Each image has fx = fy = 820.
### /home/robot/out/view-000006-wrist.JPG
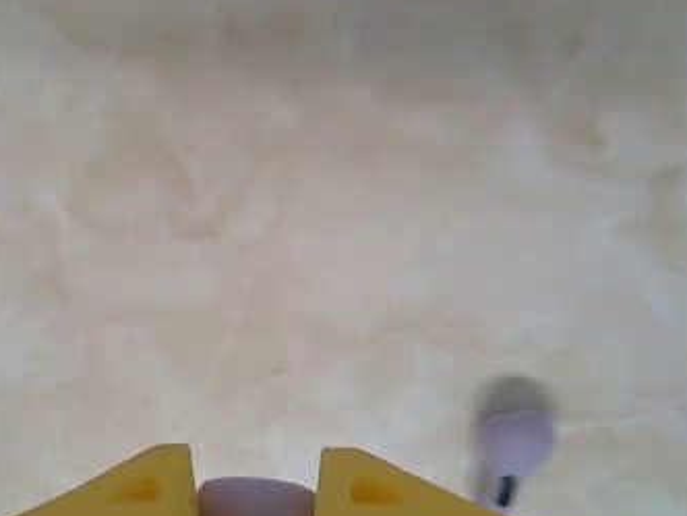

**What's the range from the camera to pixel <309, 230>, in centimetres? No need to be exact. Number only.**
18

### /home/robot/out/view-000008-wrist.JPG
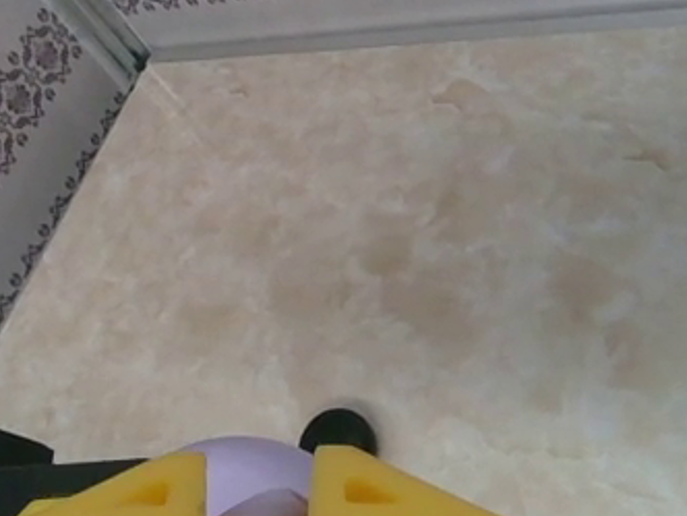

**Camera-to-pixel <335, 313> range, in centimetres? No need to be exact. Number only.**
57

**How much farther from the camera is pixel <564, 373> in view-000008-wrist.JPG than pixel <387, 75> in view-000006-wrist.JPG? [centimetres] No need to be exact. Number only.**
30

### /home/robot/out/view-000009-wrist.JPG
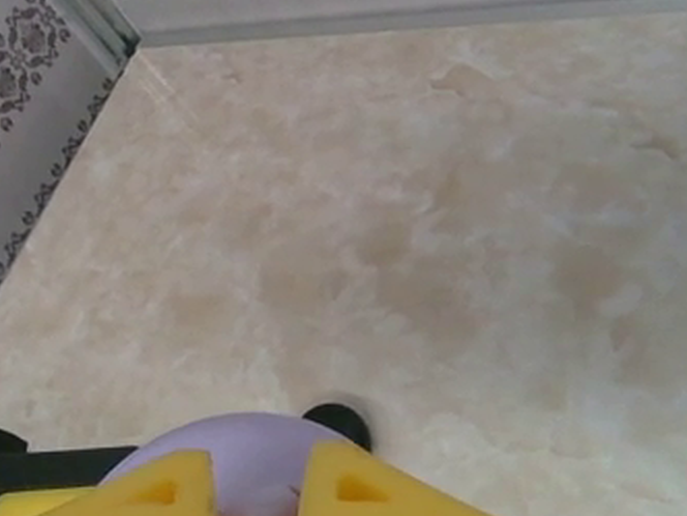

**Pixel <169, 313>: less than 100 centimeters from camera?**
Yep

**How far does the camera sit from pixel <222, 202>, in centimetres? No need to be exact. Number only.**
64

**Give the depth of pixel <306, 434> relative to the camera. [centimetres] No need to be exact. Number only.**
10

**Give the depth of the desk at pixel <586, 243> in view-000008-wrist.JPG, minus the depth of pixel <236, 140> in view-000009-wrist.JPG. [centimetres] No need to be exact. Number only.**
-15

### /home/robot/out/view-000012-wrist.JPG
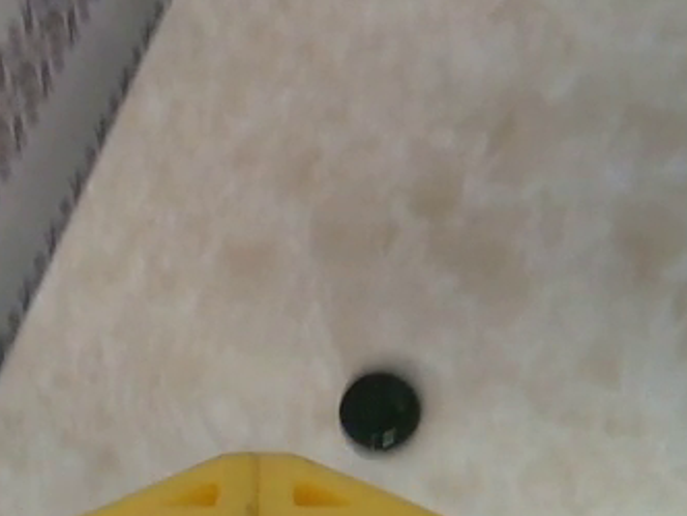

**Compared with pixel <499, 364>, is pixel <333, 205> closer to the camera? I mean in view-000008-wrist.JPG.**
Nope

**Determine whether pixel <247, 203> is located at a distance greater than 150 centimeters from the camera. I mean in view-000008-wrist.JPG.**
Nope

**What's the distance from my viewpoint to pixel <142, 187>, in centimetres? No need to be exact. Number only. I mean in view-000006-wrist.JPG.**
18

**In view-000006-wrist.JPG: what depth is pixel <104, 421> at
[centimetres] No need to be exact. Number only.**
19

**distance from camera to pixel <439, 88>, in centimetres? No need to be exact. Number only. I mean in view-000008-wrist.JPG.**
64

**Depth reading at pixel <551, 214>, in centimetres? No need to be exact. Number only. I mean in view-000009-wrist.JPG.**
52

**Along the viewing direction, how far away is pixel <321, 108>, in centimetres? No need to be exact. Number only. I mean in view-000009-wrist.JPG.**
65

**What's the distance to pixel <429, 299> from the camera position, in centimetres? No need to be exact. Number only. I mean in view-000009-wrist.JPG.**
52

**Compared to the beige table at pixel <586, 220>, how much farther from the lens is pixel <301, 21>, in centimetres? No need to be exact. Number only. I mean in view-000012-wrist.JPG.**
18

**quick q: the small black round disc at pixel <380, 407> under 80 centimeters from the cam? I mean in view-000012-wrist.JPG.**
Yep

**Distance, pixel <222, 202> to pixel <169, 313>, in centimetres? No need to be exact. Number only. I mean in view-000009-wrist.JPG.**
10

